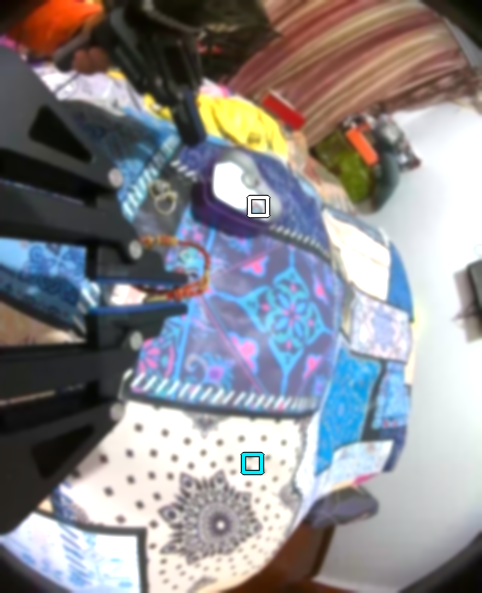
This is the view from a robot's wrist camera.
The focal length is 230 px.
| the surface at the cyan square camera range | 6.5 in |
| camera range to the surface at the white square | 9.4 in |
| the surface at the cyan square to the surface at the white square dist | 10.3 in |
